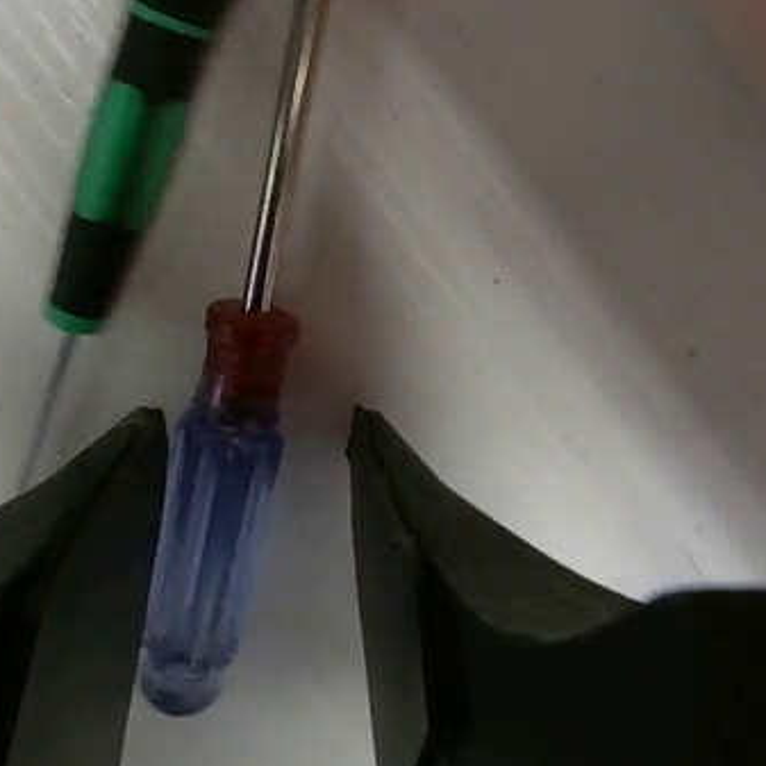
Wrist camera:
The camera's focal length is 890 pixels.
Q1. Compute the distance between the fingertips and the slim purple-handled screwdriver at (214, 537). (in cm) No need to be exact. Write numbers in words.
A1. two centimetres

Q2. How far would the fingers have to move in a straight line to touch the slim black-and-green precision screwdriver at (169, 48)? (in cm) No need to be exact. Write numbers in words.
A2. six centimetres

